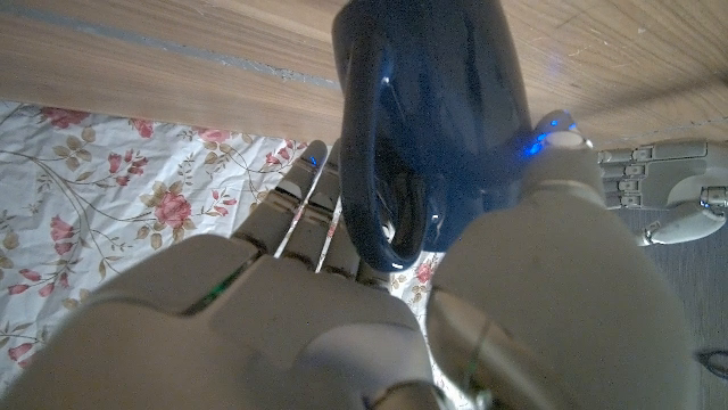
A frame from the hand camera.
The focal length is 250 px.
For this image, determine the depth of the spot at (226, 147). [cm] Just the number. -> 49
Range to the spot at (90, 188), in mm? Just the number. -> 411
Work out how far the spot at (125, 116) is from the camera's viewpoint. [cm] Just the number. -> 42
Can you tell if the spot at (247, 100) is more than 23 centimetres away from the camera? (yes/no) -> Yes
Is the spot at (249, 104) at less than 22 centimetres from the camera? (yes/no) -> No
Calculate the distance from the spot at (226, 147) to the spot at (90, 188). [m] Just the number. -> 0.21
